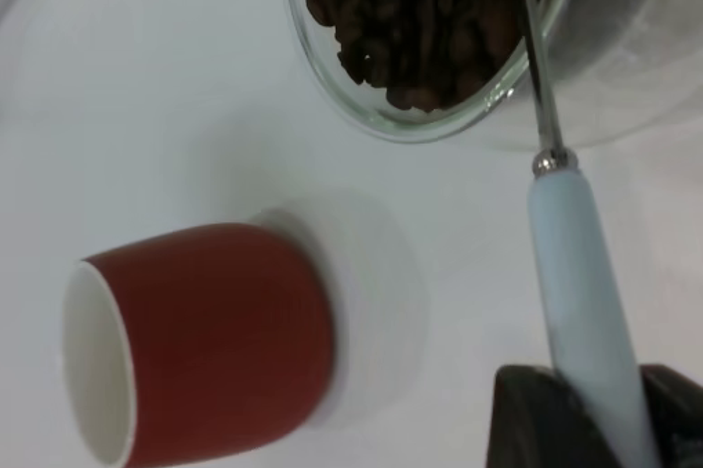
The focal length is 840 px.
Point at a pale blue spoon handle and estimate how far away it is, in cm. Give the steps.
Position in the image: (590, 345)
Opposite edges: (553, 360), (630, 340)
Span in the image = √((630 - 553)² + (360 - 340)²) = 80 px
Physical span ≈ 1.1 cm
Distance from the camera = focal length × physical span / span in the image = 840 × 1.1 / 80 = 11.6 cm
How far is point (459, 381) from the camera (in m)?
0.280
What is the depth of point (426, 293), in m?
0.289
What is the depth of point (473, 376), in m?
0.275
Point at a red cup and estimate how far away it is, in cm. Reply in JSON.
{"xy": [200, 336], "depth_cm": 29.9}
